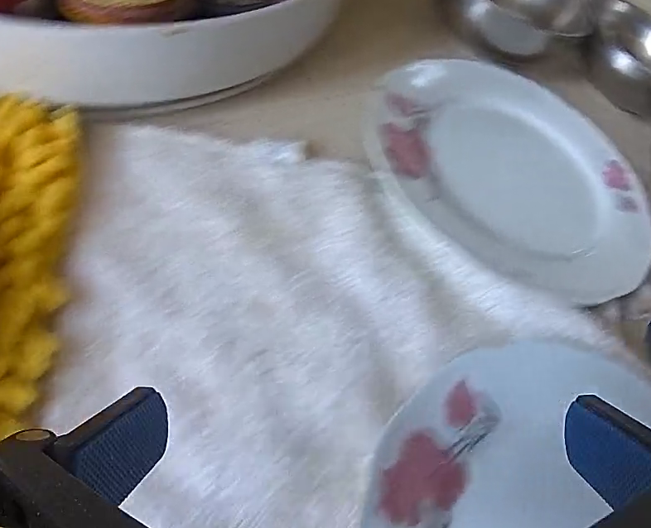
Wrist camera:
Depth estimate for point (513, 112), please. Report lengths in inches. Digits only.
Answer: 14.2
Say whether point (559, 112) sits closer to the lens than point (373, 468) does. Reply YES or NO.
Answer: NO
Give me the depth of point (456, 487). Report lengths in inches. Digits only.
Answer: 8.7
